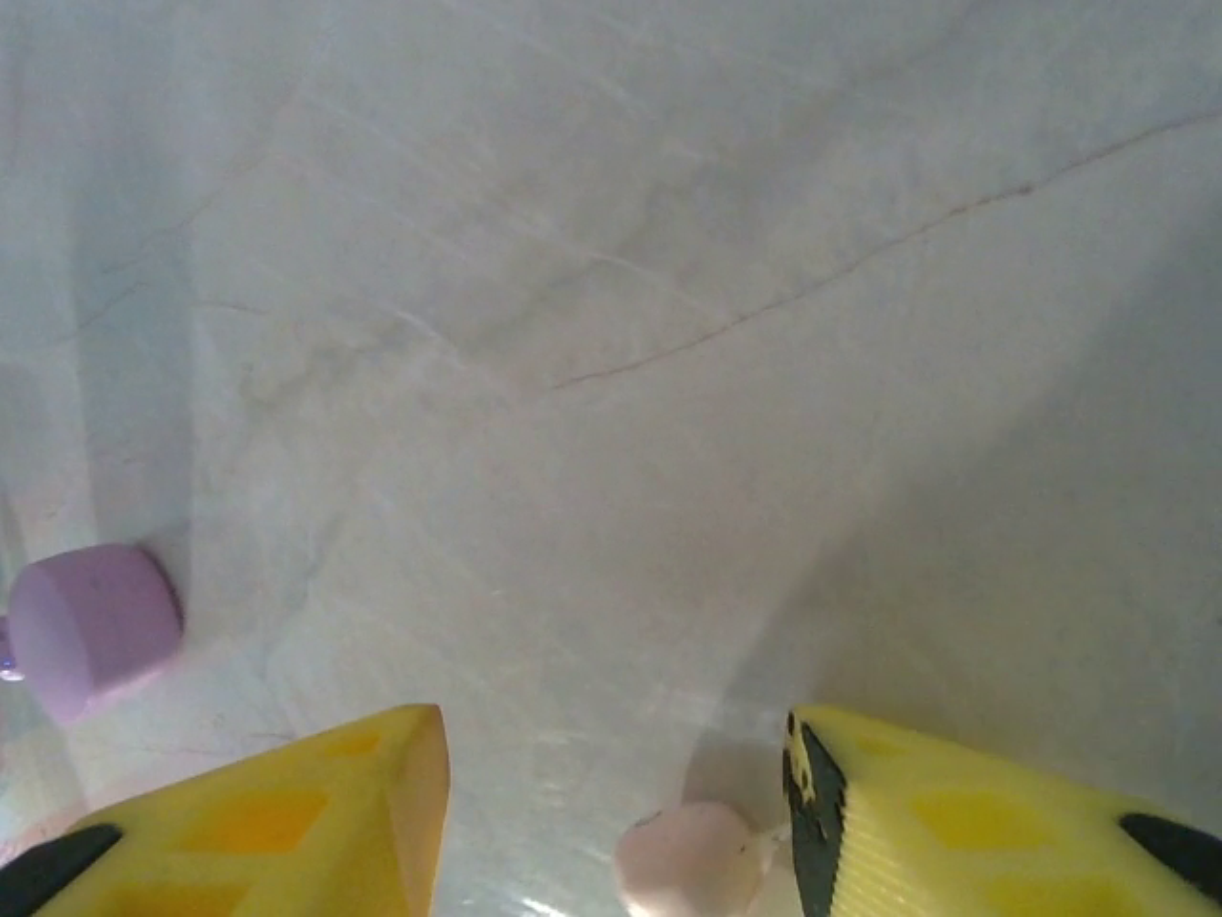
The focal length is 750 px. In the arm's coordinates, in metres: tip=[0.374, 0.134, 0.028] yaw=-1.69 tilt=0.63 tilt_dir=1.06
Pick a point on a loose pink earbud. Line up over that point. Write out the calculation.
Loose pink earbud: at (688, 860)
Going straight down, the gripper lands at: (678, 686)
Error right in the image ≈ 0.006 m
Error up in the image ≈ -0.021 m
Image right, in the arm's axes = (cos(yaw), sin(yaw)) = (cos(-1.69), sin(-1.69)) = (-0.119, -0.993)
Image up, in the arm's axes = (-sin(yaw), cos(yaw)) = (0.993, -0.119)
Move = error right × image right + error up × image up = 0.006 × (-0.119, -0.993) + (-0.021) × (0.993, -0.119) = (-0.022, -0.003) m
Goal = tip + move = (0.374, 0.134) + (-0.022, -0.003) = (0.352, 0.131) m
Length of the move = √((-0.022)² + (-0.003)²) = 0.022 m
Lined up before the move (within 0.02 m)? 0.022 ≥ 0.02, so no
